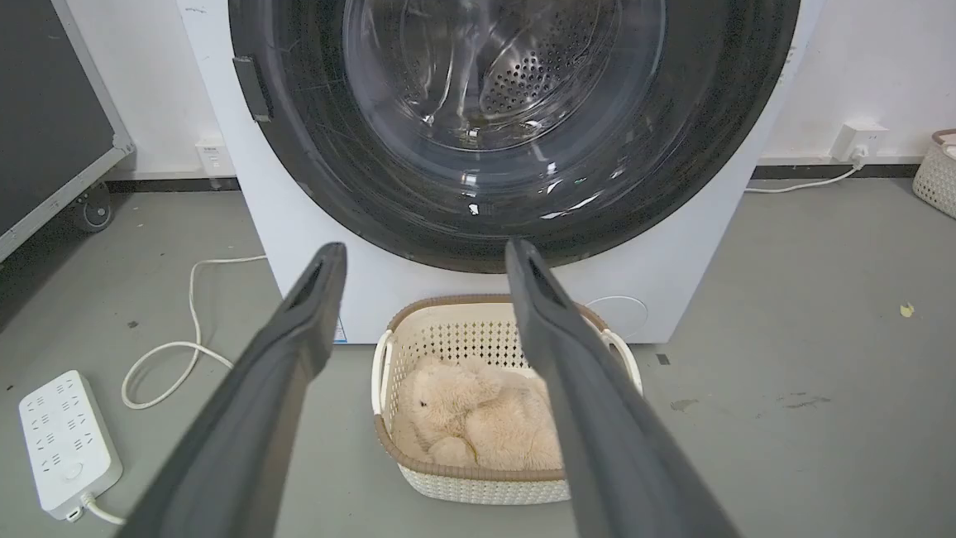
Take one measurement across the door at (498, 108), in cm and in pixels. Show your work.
Actual size ≈ 48.6 cm
Endpoints: (250, 108), (768, 108)
Size in pixels = 768 - 250 = 518 px
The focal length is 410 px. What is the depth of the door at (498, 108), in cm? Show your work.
Distance from the camera = focal length * actual size / size in pixels = 410 * 48.6 / 518 = 38.5 cm
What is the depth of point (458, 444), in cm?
48.6
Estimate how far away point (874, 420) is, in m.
0.556
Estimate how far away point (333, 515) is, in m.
0.510
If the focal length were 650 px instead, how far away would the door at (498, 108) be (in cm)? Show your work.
Distance from the camera = focal length * actual size / size in pixels = 650 * 48.6 / 518 = 61.0 cm
